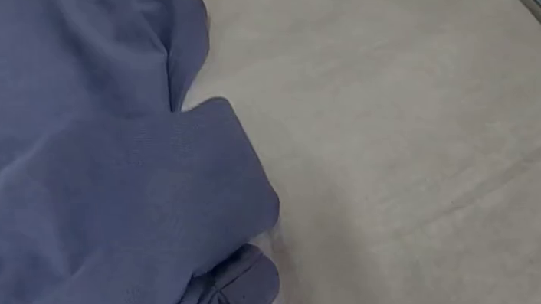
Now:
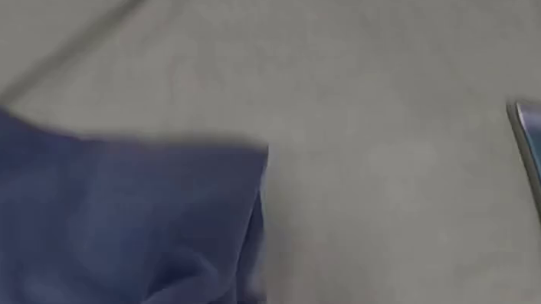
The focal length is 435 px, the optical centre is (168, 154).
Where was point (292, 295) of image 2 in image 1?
[354, 233]
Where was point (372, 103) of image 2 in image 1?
[373, 20]
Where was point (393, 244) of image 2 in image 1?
[448, 147]
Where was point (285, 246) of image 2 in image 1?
[329, 184]
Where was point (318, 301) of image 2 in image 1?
[386, 231]
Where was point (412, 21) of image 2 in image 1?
out of view
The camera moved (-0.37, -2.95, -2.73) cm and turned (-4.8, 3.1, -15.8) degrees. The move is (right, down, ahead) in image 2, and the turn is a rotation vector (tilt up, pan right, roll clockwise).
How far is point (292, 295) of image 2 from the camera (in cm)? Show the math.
Same point in image 1: (354, 233)
Lens distortion: too large to triangulate
Depth by eye: about 18.1 cm
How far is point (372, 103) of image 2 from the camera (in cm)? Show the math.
Same point in image 1: (373, 20)
Lens distortion: too large to triangulate
Depth by eye: about 24.7 cm
